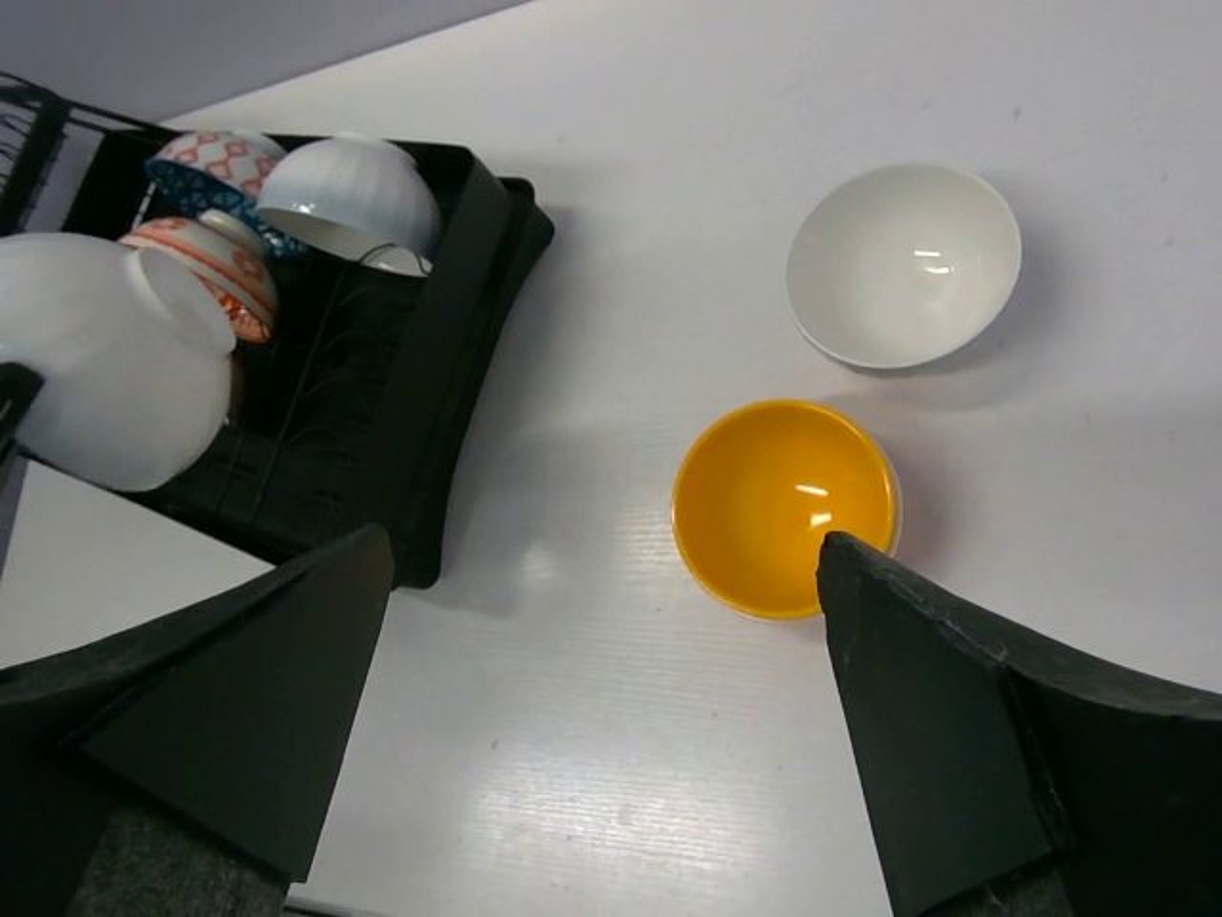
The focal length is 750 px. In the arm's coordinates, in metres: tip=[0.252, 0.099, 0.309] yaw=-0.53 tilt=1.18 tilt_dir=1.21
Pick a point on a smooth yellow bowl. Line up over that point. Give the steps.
Smooth yellow bowl: at (783, 472)
Going straight down, the gripper lands at: (830, 622)
Error right in the image ≈ -0.015 m
Error up in the image ≈ 0.079 m
Image right, in the arm's axes = (cos(yaw), sin(yaw)) = (cos(-0.53), sin(-0.53)) = (0.863, -0.506)
Image up, in the arm's axes = (-sin(yaw), cos(yaw)) = (0.506, 0.863)
Move = error right · image right + error up · image up = -0.015 · (0.863, -0.506) + 0.079 · (0.506, 0.863) = (0.027, 0.076) m
Target = tip + move = (0.252, 0.099) + (0.027, 0.076) = (0.279, 0.175) m
Distance to move = √(0.027² + 0.076²) = 0.081 m
Already lined up (within 0.02 m)? 0.081 ≥ 0.02, so no
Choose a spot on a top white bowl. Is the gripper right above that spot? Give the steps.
Top white bowl: at (905, 258)
Going straight down, the gripper lands at: (830, 622)
Error right in the image ≈ 0.059 m
Error up in the image ≈ 0.212 m
Image right, in the arm's axes = (cos(yaw), sin(yaw)) = (cos(-0.53), sin(-0.53)) = (0.863, -0.506)
Image up, in the arm's axes = (-sin(yaw), cos(yaw)) = (0.506, 0.863)
Move = error right · image right + error up · image up = 0.059 · (0.863, -0.506) + 0.212 · (0.506, 0.863) = (0.158, 0.153) m
Target = tip + move = (0.252, 0.099) + (0.158, 0.153) = (0.410, 0.252) m
Distance to move = √(0.158² + 0.153²) = 0.220 m
Lined up (within 0.02 m)? 0.220 ≥ 0.02, so no
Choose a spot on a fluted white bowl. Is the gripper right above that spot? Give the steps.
Fluted white bowl: at (350, 195)
Going straight down, the gripper lands at: (830, 622)
Error right in the image ≈ -0.239 m
Error up in the image ≈ 0.242 m
Image right, in the arm's axes = (cos(yaw), sin(yaw)) = (cos(-0.53), sin(-0.53)) = (0.863, -0.506)
Image up, in the arm's axes = (-sin(yaw), cos(yaw)) = (0.506, 0.863)
Move = error right · image right + error up · image up = -0.239 · (0.863, -0.506) + 0.242 · (0.506, 0.863) = (-0.084, 0.330) m
Target = tip + move = (0.252, 0.099) + (-0.084, 0.330) = (0.168, 0.429) m
Distance to move = √((-0.084)² + 0.330²) = 0.341 m
Lined up (within 0.02 m)? 0.341 ≥ 0.02, so no
